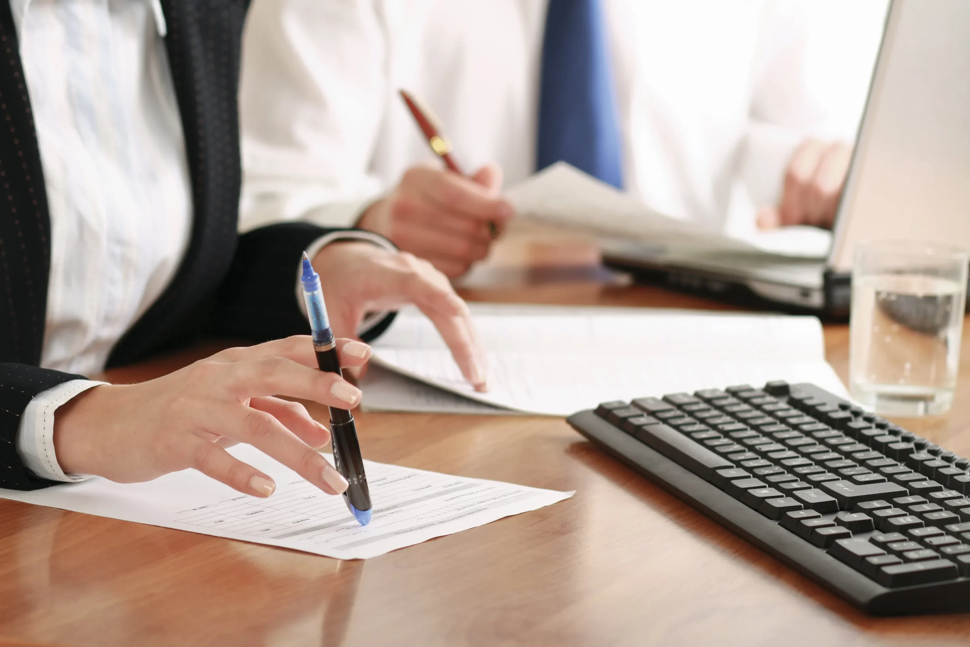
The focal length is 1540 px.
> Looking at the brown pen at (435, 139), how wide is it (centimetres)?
The breadth of the brown pen at (435, 139) is about 1.3 centimetres.
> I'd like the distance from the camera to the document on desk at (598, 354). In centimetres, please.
Along the camera's viewing axis, the document on desk at (598, 354) is 96.9 centimetres out.
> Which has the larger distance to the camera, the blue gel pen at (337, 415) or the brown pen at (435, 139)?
Of the blue gel pen at (337, 415) and the brown pen at (435, 139), the more remote from the camera is the brown pen.
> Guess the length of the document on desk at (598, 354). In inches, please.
The true length of the document on desk at (598, 354), not its pixel size, is 11.2 inches.
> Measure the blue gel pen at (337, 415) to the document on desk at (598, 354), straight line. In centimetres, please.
The blue gel pen at (337, 415) and the document on desk at (598, 354) are 30.1 centimetres apart.
